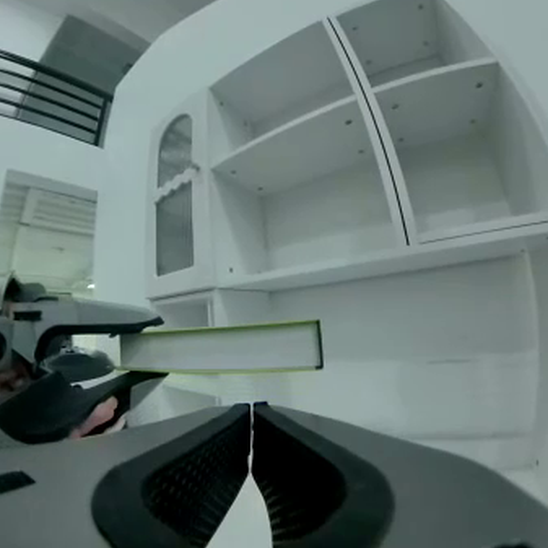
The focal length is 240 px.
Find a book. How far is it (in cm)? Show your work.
Pixel: (223, 347)
Edge pixels: (220, 327), (222, 372)
Span in pixels = sqrt((222 - 220)^2 + (372 - 327)^2) = 45 px
Real span: about 2.9 cm
Depth = focal length * real span / span in pixels = 240 * 2.9 / 45 = 15.5 cm
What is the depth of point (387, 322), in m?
0.56
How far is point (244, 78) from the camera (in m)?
0.63
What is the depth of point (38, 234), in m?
2.64
